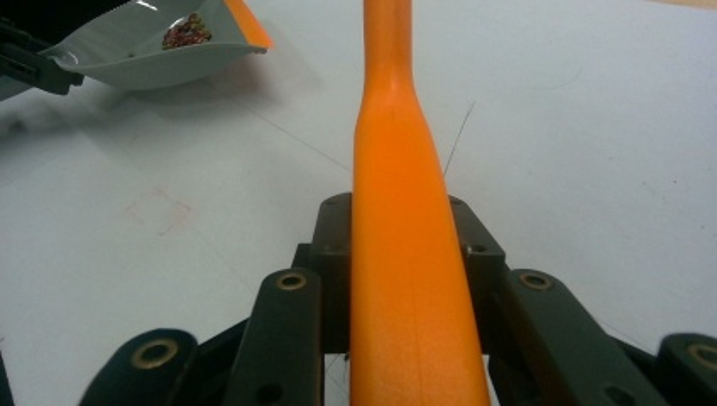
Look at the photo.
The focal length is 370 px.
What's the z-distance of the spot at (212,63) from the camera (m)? Around 0.296 m
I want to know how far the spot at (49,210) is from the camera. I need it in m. Around 0.251 m
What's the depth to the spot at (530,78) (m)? Around 0.269 m
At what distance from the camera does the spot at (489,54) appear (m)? Around 0.298 m
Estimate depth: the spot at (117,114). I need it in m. Around 0.323 m
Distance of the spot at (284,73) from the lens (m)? Around 0.326 m
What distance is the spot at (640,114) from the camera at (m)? Around 0.228 m
